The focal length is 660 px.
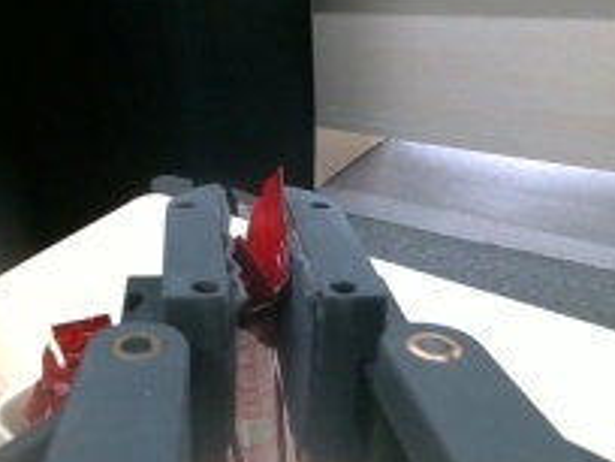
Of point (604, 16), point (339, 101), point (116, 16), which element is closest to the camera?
point (604, 16)

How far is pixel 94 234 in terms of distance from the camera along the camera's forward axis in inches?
27.43

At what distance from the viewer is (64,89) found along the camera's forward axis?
1.464 metres

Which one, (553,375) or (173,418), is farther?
(553,375)

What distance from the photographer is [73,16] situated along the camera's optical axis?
4.755 ft

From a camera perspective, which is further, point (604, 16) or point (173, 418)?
point (604, 16)

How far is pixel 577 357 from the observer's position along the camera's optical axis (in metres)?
0.486

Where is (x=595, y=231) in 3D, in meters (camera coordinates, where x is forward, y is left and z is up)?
(1.855, -0.732, 0.003)

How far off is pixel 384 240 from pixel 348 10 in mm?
650

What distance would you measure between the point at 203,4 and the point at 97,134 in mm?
410

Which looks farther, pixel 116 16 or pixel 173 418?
pixel 116 16

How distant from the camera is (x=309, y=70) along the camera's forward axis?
59.11 inches

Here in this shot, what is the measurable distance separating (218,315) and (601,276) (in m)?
1.789

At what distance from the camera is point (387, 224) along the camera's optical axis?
201.9 cm

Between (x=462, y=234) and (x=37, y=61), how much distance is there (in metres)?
1.221

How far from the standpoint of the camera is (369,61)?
180.2 centimetres

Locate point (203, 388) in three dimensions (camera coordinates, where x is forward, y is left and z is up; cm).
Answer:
(8.1, 1.3, -1.9)

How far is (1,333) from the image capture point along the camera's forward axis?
553mm

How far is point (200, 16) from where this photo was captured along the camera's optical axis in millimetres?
1560

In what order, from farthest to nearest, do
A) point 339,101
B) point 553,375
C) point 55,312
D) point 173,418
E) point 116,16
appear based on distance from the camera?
point 339,101, point 116,16, point 55,312, point 553,375, point 173,418

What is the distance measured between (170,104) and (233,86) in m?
0.192

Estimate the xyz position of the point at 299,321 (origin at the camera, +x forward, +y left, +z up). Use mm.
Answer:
(86, 1, -12)

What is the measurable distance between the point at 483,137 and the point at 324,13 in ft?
1.777
